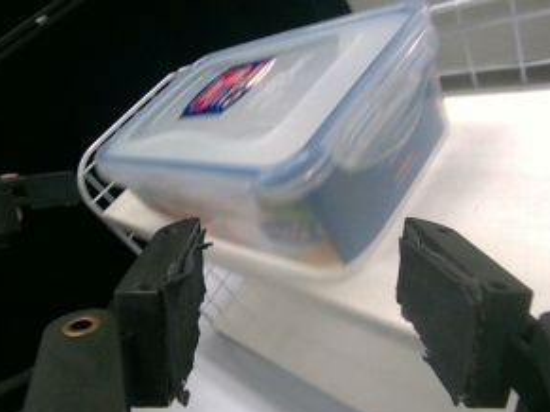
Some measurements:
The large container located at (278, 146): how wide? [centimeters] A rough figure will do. Probably around 18 centimeters.
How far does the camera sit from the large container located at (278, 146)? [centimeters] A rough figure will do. About 15 centimeters from the camera.
